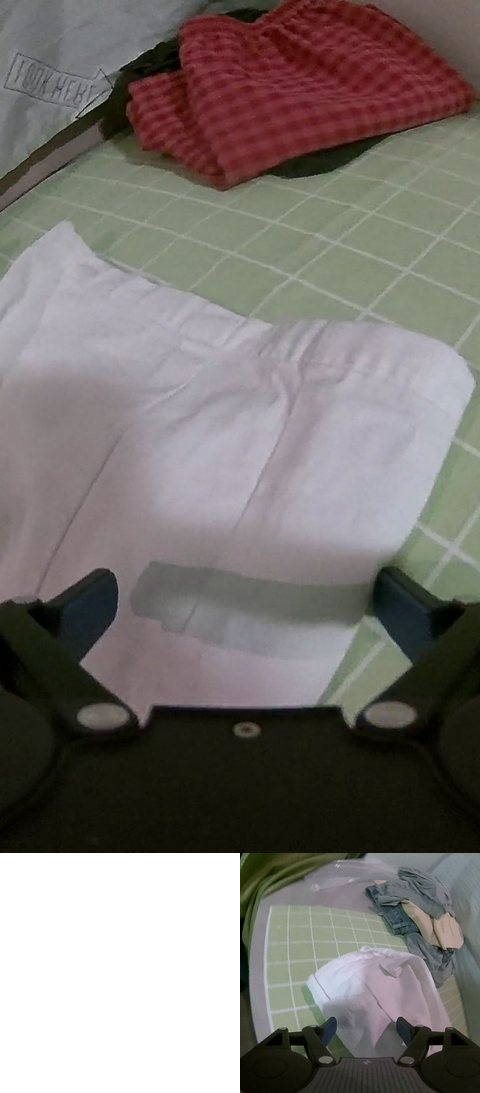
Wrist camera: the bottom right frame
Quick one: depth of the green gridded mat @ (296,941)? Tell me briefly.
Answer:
Relative to the camera, the green gridded mat @ (296,941) sits at a depth of 0.225 m.
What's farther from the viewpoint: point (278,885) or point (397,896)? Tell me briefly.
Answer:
Given point (278,885) and point (397,896), the farther one from the lens is point (397,896).
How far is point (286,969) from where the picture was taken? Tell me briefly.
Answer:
The camera is separated from point (286,969) by 0.200 m.
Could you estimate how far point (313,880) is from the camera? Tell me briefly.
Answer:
From the viewpoint of this photo, point (313,880) is 0.299 m away.
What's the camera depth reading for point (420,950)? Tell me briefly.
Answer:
In camera coordinates, point (420,950) has a depth of 0.375 m.
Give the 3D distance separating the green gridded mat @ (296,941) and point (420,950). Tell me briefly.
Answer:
The actual distance between the green gridded mat @ (296,941) and point (420,950) is close to 0.326 m.
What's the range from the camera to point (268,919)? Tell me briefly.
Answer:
In camera coordinates, point (268,919) has a depth of 0.212 m.
